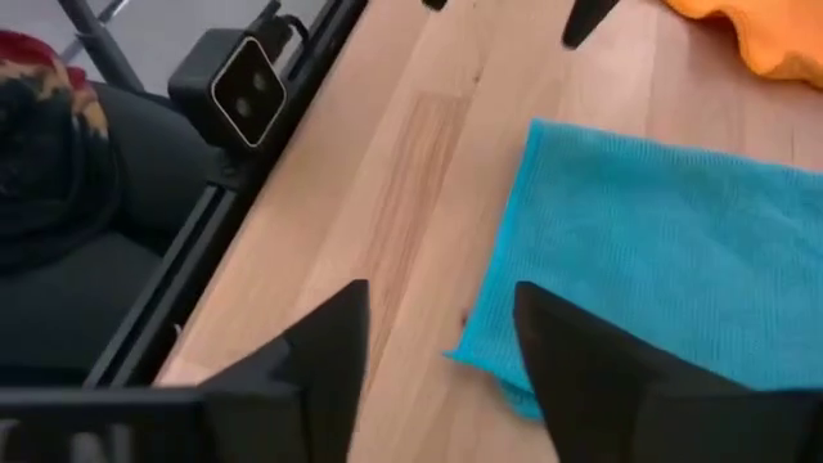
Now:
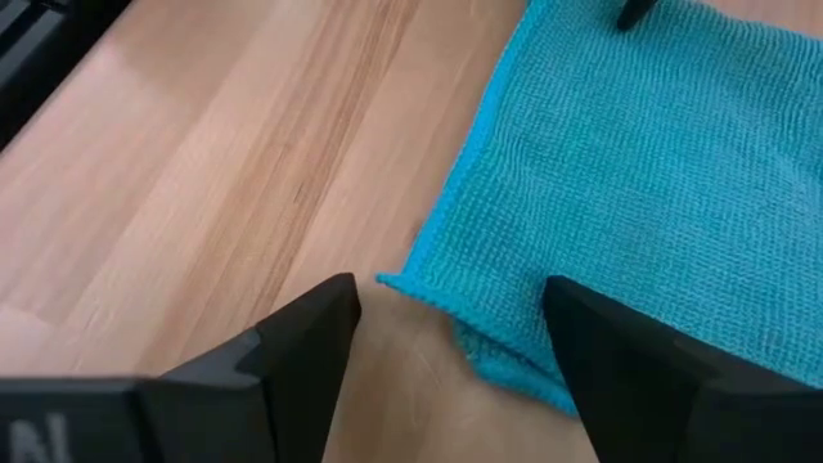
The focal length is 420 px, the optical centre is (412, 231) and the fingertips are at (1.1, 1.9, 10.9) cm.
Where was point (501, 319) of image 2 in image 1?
[524, 374]
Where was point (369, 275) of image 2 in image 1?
[433, 352]
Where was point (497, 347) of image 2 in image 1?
[525, 395]
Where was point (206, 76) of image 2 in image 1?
[323, 221]
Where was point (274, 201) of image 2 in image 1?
[371, 305]
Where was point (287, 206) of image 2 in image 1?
[379, 308]
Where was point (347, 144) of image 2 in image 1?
[412, 263]
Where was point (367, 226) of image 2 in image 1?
[428, 320]
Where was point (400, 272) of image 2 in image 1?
[455, 348]
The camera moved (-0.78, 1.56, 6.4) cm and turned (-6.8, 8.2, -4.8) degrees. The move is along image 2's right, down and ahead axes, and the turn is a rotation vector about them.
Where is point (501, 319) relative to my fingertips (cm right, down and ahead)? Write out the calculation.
In image 1: (524, 374)
Lens distortion: small
Corrected for the turn = (524, 374) rotated by (6.8, -8.2, 4.8) degrees = (449, 323)
Disparity in x = 449 - 501 = -52 px
Pixels from centre = 449 - 412 = 37 px
Depth = (focal length · move right - pixels from centre · move ahead) / disparity = (420 · (-0.78) - 37 · 6.4) / (-52) = (-327.6 - 236.8) / (-52) = -564.4 / (-52) = 10.9 cm
Right of the camera = (x - centre x) · depth / focal length = (501 - 412) · 10.9 / 420 = 2.3 cm
Down from the camera = (y - centre y) · depth / focal length = (319 - 231) · 10.9 / 420 = 2.3 cm
Offset = (right, down, depth) - fingertips = (2.3, 2.3, 10.9) - (1.1, 1.9, 10.9) = (1.2, 0.4, 0.0) cm
If I closed now, would that point be between the fingertips? yes
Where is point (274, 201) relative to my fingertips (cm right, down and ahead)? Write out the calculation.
In image 1: (371, 305)
Lens distortion: small
Corrected for the turn = (371, 305) rotated by (6.8, -8.2, 4.8) degrees = (306, 249)
Disparity in y = 249 - 201 = 48 px
Pixels from centre = 249 - 231 = 18 px
Depth = (focal length · move down - pixels from centre · move ahead) / disparity = (420 · 1.56 - 18 · 6.4) / 48 = (655.2 - 115.2) / 48 = 540 / 48 = 11.2 cm
Right of the camera = (x - centre x) · depth / focal length = (274 - 412) · 11.2 / 420 = -3.7 cm
Down from the camera = (y - centre y) · depth / focal length = (201 - 231) · 11.2 / 420 = -0.8 cm
Offset = (right, down, depth) - fingertips = (-3.7, -0.8, 11.2) - (1.1, 1.9, 10.9) = (-4.8, -2.7, 0.3) cm
If I closed now, would that point be between the fingertips? no
